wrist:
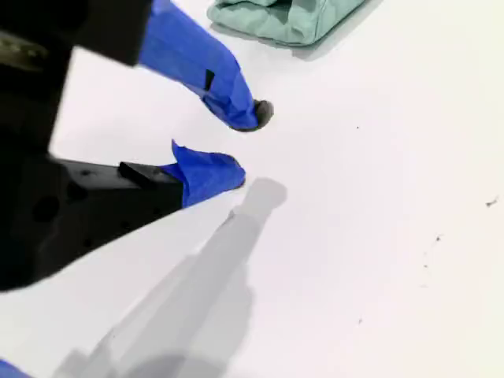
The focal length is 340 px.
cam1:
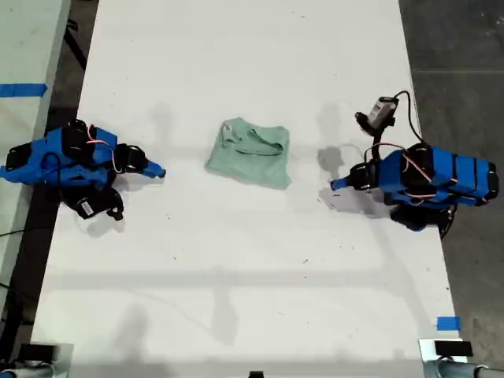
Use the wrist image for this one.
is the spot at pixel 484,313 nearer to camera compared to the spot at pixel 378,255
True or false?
True.
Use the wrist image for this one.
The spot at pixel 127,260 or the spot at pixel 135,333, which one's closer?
The spot at pixel 135,333.
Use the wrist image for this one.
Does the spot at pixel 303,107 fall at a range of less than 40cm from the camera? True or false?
True.
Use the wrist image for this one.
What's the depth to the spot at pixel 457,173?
~12.7cm.
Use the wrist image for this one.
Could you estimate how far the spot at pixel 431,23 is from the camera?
~19.1cm.
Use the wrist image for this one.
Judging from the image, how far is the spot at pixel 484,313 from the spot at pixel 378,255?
~3.3cm.
